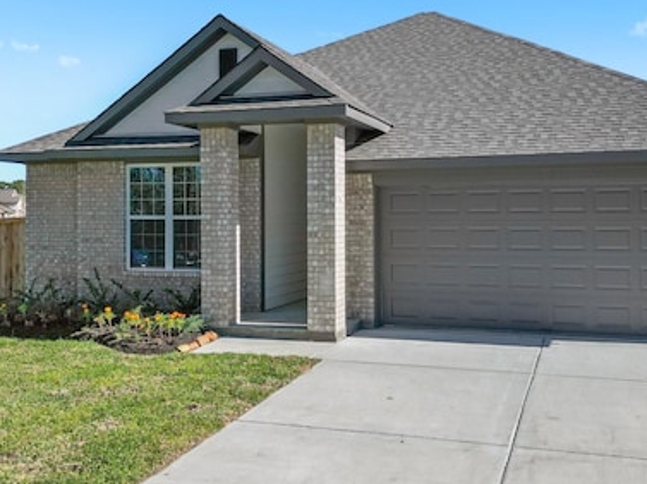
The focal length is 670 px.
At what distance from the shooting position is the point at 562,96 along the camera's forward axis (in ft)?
36.6

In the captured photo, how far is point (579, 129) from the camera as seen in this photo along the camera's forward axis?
1009cm

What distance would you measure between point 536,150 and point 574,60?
136 inches

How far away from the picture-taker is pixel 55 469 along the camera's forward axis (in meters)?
5.01

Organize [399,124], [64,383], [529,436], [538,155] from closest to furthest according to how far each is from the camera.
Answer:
1. [529,436]
2. [64,383]
3. [538,155]
4. [399,124]

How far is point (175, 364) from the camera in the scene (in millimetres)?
8378

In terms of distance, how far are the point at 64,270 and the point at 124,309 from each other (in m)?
1.84

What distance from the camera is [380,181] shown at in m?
10.8

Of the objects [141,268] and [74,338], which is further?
[141,268]

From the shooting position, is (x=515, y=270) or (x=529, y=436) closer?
(x=529, y=436)

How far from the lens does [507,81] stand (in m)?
12.0

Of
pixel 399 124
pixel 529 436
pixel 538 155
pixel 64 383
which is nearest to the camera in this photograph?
pixel 529 436

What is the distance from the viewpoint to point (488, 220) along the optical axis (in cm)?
1050

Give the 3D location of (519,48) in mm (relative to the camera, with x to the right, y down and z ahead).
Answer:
(3901, -3854, 13142)

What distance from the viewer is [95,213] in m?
12.8

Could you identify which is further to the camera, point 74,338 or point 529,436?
point 74,338

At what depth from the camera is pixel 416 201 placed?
10.9m

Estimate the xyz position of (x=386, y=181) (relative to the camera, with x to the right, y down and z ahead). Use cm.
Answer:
(103, -99, 1078)

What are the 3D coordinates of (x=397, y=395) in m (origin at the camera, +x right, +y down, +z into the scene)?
(0.78, 1.61, 7.00)

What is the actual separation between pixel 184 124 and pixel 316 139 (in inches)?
84.7

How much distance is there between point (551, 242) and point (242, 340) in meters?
4.97

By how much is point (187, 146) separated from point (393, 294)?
450 centimetres

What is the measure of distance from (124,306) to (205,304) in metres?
2.63
